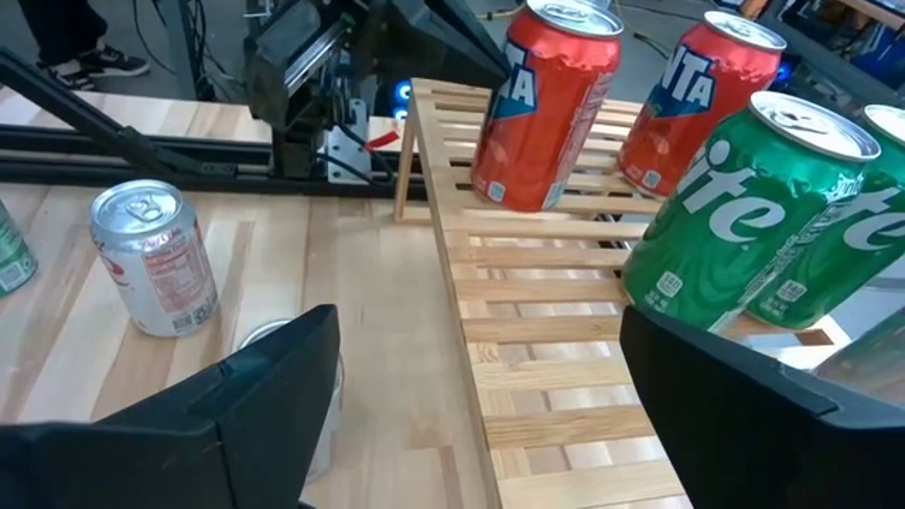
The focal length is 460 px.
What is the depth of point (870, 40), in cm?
277.7
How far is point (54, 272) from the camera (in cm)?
40.0
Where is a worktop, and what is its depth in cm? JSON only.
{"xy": [366, 325], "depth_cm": 42.6}
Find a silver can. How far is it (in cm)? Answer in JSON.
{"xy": [153, 258], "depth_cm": 31.0}
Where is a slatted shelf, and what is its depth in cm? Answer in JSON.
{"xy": [538, 325], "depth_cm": 24.8}
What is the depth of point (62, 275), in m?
0.400
